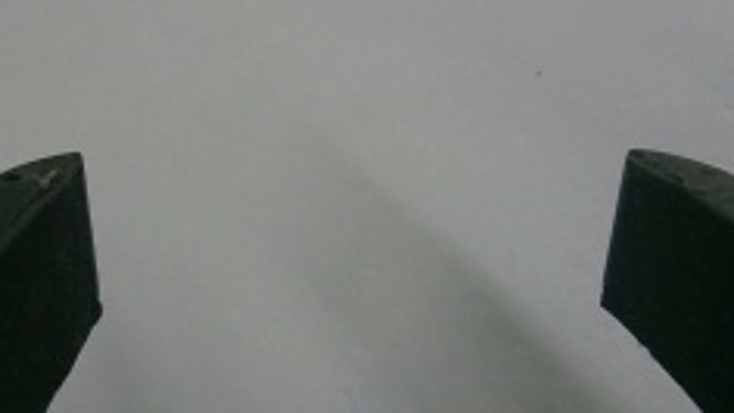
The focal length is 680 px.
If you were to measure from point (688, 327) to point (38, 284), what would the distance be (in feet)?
0.267

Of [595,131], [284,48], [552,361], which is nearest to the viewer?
[552,361]

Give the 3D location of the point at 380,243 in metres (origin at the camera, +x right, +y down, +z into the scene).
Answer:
(0.003, 0.008, 0.151)

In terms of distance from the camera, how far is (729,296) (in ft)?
0.270

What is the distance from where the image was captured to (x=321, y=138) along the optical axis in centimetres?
16.6

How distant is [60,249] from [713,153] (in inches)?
5.16

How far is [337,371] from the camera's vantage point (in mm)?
140

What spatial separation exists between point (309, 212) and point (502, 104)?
0.052 metres

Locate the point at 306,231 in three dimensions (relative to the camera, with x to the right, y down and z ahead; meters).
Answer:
(-0.014, 0.006, 0.155)

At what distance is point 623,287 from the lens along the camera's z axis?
0.338 feet

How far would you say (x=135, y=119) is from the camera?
0.177 meters

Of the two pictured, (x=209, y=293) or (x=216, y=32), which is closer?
(x=209, y=293)

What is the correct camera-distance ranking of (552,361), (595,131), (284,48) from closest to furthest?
(552,361) < (595,131) < (284,48)

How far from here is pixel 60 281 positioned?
0.085 m

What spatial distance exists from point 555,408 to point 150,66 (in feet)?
0.442

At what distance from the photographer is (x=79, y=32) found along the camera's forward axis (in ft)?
0.640

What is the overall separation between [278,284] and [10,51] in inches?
4.69

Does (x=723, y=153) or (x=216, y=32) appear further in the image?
(x=216, y=32)

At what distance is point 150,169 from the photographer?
0.169 metres

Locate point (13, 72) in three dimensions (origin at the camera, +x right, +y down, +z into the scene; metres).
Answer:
(-0.105, -0.040, 0.192)

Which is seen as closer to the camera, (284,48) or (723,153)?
(723,153)

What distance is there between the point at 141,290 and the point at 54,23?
0.098 meters

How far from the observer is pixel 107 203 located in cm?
16.7
